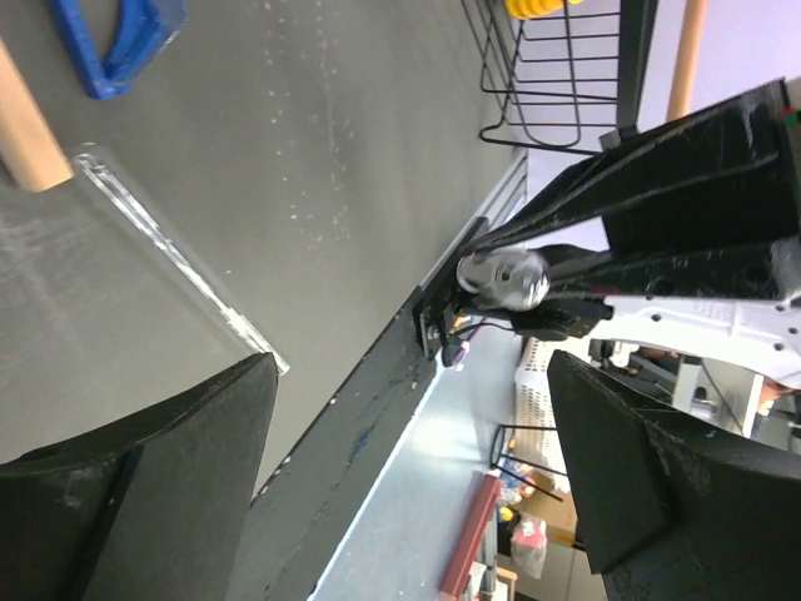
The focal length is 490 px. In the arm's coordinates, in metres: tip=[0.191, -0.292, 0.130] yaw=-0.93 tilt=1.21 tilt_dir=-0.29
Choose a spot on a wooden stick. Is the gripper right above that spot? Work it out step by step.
Wooden stick: pixel (38, 163)
Going straight down, the gripper lands at: (148, 315)
Error right in the image ~ -0.036 m
Error up in the image ~ 0.061 m
Image right, in the arm's axes = (cos(yaw), sin(yaw)) = (cos(-0.93), sin(-0.93)) = (0.598, -0.802)
Image up, in the arm's axes = (-sin(yaw), cos(yaw)) = (0.802, 0.598)
Move = error right * image right + error up * image up = -0.036 * (0.598, -0.802) + 0.061 * (0.802, 0.598) = (0.027, 0.065) m
Target = tip + move = (0.191, -0.292) + (0.027, 0.065) = (0.218, -0.227) m
Distance to move = sqrt(0.027**2 + 0.065**2) = 0.070 m
Lined up (within 0.02 m)? 0.070 >= 0.02, so no
